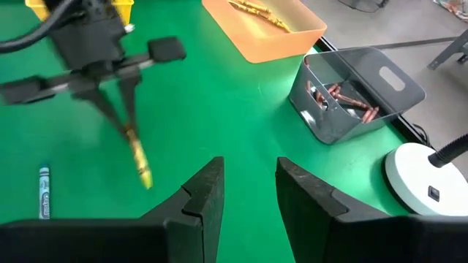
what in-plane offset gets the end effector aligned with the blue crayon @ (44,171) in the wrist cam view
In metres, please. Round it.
left: 0.22; down: 0.08
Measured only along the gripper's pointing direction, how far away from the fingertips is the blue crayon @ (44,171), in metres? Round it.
0.14
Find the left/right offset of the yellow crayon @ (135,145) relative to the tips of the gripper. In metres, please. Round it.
left: 0.12
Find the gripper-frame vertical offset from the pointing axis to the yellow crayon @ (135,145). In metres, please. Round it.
down: 0.06
